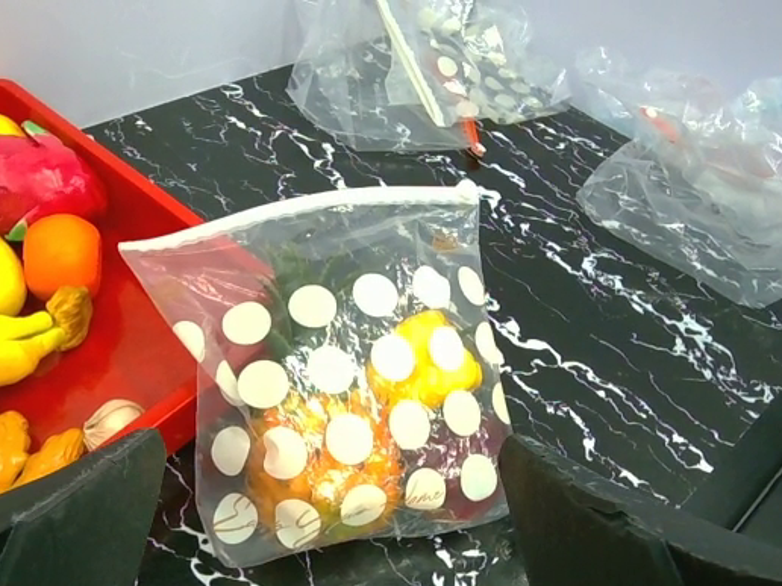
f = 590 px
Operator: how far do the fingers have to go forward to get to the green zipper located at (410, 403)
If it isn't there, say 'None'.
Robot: None
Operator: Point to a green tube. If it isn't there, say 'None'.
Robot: None
